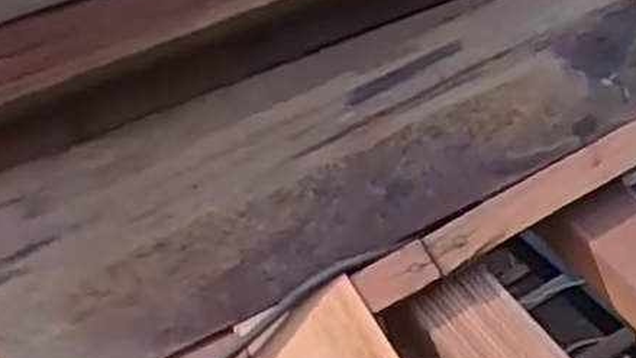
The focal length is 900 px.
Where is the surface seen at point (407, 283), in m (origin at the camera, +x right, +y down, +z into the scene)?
(0.060, 0.069, 0.594)

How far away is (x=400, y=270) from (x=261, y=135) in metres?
0.131

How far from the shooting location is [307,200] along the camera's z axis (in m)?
0.586

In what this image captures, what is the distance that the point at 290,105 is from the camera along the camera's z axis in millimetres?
629

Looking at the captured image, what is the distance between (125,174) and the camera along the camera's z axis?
59.5 centimetres

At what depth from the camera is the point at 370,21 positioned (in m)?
0.666

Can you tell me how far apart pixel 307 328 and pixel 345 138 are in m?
0.137

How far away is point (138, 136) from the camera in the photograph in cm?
60.6

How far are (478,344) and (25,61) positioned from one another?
0.345 m

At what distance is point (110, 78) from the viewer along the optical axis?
2.006 ft

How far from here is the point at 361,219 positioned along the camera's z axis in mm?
606

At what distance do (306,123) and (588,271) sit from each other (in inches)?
9.26

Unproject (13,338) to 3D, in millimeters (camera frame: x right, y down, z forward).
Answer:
(-173, 92, 535)

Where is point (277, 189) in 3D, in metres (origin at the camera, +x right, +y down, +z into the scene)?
(-0.025, 0.007, 0.595)

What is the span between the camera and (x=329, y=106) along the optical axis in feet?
2.077

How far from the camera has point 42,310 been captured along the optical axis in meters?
0.540

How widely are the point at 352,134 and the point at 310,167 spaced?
3.8 centimetres
